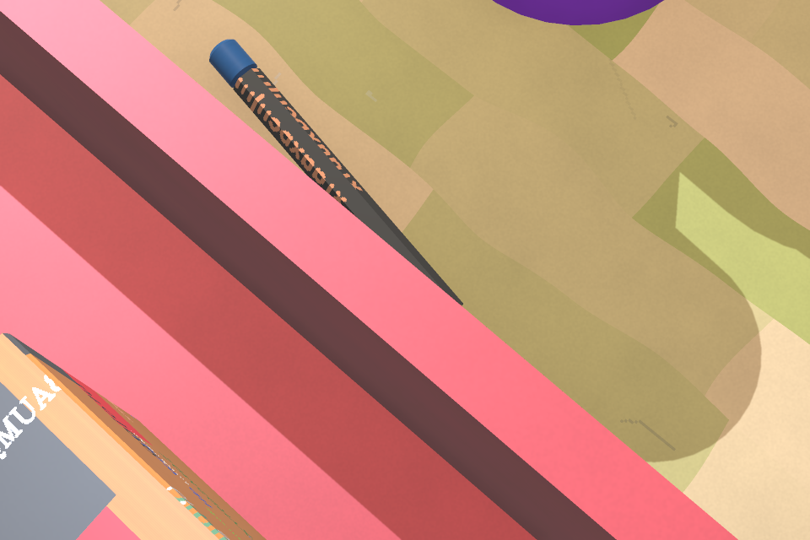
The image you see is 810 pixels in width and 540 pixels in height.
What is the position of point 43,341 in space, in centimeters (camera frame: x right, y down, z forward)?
(-8.5, 1.7, 31.4)

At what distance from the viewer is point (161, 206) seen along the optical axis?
29.8 cm

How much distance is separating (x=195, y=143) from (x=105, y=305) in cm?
12.4

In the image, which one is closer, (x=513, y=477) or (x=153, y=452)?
(x=513, y=477)

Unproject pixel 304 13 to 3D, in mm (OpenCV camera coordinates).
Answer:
(-25, -64, 333)

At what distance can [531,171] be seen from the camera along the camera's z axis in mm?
325

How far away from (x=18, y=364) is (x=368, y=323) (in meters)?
0.084

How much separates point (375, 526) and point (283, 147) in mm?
92

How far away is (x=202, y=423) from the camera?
310 mm

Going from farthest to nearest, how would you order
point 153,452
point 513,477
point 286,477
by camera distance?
point 286,477
point 153,452
point 513,477

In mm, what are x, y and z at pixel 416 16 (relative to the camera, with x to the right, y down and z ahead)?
(3, -63, 333)

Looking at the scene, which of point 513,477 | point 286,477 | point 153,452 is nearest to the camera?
point 513,477

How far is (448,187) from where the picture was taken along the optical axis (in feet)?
1.063

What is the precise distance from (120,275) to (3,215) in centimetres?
3.2

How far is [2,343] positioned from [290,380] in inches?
3.15

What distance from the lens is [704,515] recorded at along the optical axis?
0.623 feet

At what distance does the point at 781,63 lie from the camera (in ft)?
1.083

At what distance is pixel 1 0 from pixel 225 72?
0.388 feet

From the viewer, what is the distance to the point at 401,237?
315mm

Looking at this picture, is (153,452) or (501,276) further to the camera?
(501,276)

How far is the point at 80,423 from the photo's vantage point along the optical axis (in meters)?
0.240

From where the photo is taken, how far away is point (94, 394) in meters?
0.277
